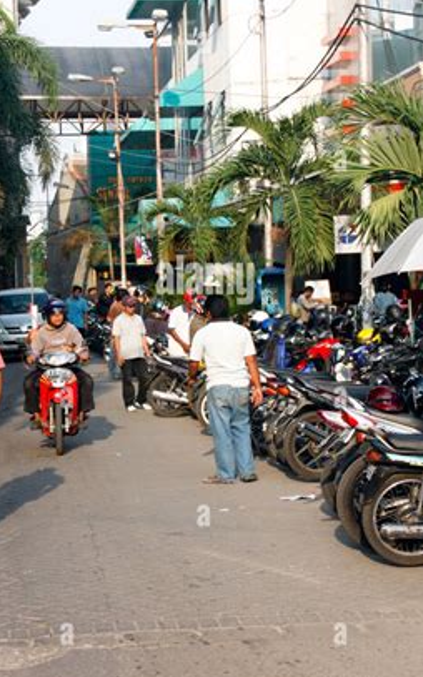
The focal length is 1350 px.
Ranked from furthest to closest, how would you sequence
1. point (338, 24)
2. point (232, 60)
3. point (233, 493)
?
point (232, 60) → point (338, 24) → point (233, 493)

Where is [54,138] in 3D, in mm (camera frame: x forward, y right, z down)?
(29434, -3428, -4354)

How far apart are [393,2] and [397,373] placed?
49.2 ft

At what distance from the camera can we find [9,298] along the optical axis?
39.3 meters

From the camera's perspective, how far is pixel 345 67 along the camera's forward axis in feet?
112

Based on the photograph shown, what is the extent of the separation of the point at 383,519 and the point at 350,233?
12.6 m

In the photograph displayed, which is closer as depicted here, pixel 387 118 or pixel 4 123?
pixel 387 118

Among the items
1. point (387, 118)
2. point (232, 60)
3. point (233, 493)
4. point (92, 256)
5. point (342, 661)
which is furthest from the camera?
point (92, 256)

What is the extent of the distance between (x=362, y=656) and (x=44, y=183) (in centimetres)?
2170

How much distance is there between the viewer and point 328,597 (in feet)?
27.5

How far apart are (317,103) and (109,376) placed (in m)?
7.89

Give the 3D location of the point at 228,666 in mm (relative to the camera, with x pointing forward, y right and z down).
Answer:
(6915, 89, 1670)

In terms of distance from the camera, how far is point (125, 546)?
1009 centimetres

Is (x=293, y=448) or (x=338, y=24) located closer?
(x=293, y=448)

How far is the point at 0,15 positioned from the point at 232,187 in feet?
19.8

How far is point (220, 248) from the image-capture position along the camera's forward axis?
1312 inches

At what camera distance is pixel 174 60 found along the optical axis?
57951 millimetres

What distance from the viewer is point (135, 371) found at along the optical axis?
2110cm

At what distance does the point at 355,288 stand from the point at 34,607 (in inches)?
1120

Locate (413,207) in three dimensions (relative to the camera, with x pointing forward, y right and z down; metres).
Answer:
(15.16, 2.27, -1.47)

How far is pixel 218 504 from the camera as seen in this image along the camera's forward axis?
11909 millimetres

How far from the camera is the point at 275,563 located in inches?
371

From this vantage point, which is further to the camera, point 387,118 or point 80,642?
point 387,118
